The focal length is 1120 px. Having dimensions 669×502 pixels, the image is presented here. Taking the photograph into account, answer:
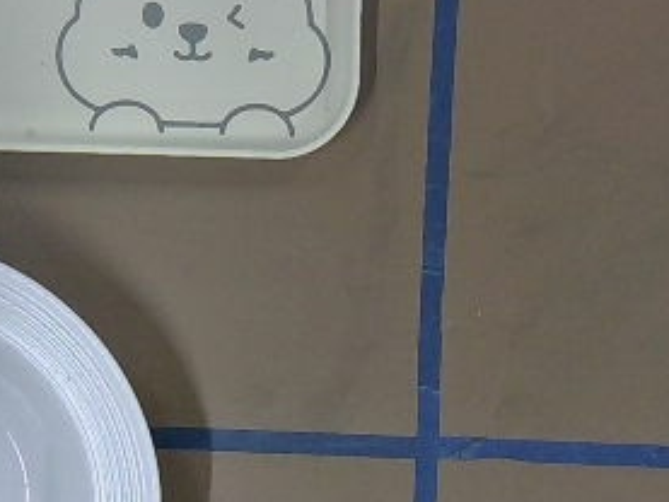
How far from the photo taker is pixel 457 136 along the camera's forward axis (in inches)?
19.32

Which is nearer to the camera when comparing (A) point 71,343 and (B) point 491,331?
(A) point 71,343

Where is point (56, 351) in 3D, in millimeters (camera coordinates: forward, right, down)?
(460, -115, 41)

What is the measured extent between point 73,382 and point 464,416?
0.169m

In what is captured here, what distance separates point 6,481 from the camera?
1.588 ft

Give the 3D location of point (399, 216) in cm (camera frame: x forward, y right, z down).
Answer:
(49.0, 2.8, -1.5)

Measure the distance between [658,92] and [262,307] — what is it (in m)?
0.196

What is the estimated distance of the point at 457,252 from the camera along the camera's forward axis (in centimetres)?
49.0

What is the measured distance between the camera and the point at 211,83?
49.0 centimetres

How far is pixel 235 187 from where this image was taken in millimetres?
491

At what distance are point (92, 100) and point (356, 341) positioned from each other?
15.4cm

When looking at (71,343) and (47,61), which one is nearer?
(71,343)

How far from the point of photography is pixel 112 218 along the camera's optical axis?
49.1cm

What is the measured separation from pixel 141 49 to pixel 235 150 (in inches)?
2.32

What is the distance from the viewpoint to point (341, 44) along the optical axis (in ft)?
1.608

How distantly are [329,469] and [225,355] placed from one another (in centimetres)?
6.8

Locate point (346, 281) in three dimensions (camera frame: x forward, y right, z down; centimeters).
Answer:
(49.0, 0.5, 1.3)

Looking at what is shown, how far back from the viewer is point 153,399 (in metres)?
0.490

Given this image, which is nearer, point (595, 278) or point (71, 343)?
point (71, 343)

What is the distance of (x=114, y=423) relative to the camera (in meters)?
0.460

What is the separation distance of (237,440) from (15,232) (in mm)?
133
